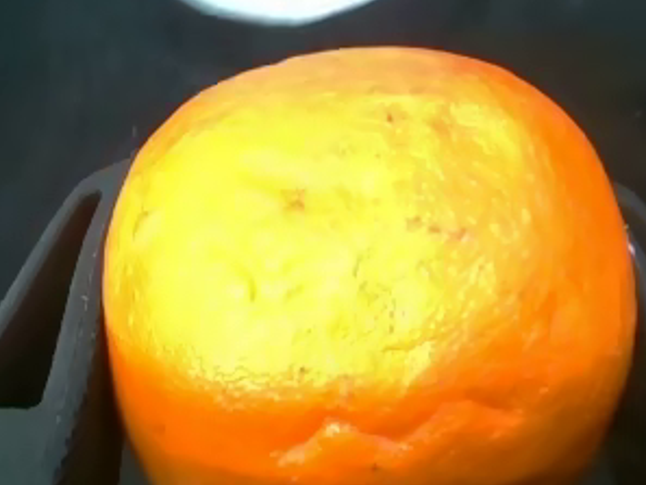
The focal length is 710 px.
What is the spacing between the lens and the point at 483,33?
0.165m

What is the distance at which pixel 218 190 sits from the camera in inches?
3.04

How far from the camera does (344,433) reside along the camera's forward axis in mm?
70

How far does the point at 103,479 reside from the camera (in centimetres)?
8.6

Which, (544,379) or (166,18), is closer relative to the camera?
(544,379)

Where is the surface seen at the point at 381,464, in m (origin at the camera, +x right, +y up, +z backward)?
(0.006, -0.022, -0.071)

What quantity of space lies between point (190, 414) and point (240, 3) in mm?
122

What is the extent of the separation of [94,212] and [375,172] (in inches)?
1.97

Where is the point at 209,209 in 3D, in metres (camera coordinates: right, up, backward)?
(-0.012, 0.004, -0.077)

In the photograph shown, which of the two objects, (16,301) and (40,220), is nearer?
(16,301)

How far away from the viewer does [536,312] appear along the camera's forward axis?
71 millimetres

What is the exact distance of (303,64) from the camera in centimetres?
9.0

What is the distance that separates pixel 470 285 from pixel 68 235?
0.199 feet

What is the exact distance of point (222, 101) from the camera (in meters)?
0.086

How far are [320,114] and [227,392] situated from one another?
0.032m

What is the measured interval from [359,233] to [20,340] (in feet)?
0.151

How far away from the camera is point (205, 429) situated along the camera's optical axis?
0.074 m

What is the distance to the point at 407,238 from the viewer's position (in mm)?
70

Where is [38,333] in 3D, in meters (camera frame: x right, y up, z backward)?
(-0.036, -0.012, -0.088)

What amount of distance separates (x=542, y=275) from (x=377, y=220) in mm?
18

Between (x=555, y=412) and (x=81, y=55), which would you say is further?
(x=81, y=55)
